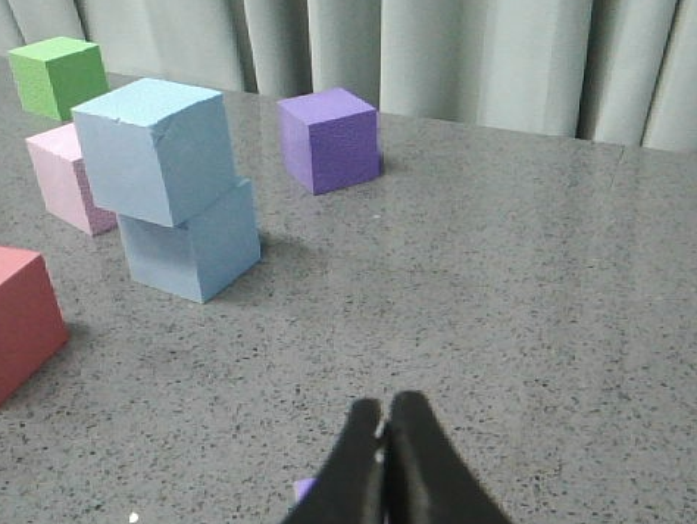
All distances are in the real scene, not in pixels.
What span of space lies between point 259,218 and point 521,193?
20.5 cm

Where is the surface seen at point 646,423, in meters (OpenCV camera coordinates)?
(0.148, 0.080, 0.355)

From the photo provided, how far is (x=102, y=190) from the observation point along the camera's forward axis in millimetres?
431

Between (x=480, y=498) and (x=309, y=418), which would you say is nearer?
(x=480, y=498)

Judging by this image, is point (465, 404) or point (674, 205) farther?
point (674, 205)

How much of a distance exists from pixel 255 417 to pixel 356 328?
86 millimetres

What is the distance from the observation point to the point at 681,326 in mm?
417

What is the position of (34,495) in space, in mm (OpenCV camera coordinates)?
(-141, 105, 340)

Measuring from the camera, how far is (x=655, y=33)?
58.3 cm

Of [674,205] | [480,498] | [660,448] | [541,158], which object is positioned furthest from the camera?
[541,158]

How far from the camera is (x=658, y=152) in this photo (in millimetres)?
616

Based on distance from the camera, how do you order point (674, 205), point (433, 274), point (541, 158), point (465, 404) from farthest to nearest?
point (541, 158) → point (674, 205) → point (433, 274) → point (465, 404)

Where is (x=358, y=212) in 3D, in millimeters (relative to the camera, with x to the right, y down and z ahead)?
(7, -37, 548)

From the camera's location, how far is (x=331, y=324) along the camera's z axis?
0.43 m

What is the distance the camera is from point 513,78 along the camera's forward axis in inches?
26.03

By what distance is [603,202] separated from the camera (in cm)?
54.5

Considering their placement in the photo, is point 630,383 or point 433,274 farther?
point 433,274

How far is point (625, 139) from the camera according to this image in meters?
0.64

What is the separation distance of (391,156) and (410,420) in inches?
21.21

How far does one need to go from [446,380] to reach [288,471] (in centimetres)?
9.8

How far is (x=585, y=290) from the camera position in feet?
1.48

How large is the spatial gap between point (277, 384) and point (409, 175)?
26.2cm

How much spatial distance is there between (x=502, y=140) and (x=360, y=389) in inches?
13.56
